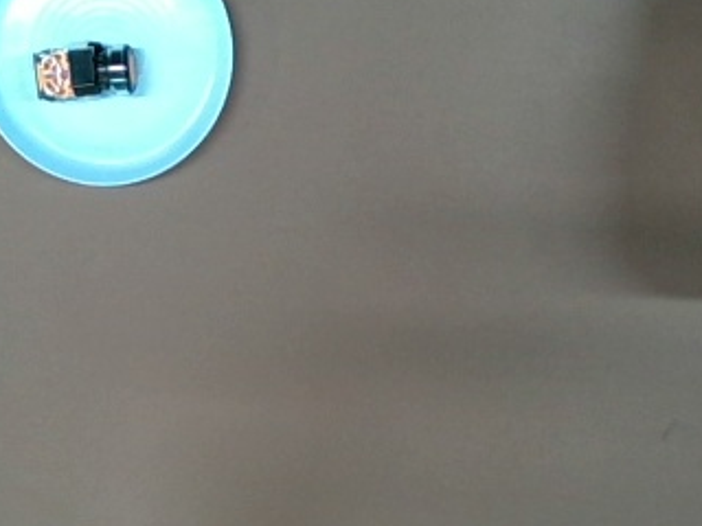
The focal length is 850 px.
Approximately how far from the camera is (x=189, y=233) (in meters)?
0.63

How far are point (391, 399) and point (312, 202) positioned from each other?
169 mm

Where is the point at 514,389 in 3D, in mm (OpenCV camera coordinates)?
(125, 99, 687)

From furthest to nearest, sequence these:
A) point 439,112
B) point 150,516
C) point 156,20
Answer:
point 150,516 > point 439,112 > point 156,20

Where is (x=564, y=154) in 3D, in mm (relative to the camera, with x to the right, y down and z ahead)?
(155, -80, 651)

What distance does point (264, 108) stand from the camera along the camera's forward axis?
2.032 feet

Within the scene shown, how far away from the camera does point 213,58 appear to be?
59.5cm

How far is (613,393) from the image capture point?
2.286 ft

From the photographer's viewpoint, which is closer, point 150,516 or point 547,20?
point 547,20

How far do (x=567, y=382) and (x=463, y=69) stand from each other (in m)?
0.26

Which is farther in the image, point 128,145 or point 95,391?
point 95,391

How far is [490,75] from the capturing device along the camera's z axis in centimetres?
63.3

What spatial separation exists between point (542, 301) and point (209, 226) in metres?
0.26

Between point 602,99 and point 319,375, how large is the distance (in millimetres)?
294

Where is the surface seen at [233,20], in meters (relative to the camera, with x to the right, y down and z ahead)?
(-0.085, -0.174, 0.604)

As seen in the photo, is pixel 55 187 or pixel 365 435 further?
pixel 365 435

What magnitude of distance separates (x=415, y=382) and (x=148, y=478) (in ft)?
0.74

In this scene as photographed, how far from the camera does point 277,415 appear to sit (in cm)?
67.1

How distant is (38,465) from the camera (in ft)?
2.16

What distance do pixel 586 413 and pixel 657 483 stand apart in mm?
86

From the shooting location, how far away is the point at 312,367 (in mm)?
666

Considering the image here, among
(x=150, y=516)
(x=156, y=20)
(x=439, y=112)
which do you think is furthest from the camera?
(x=150, y=516)

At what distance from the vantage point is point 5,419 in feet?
2.12
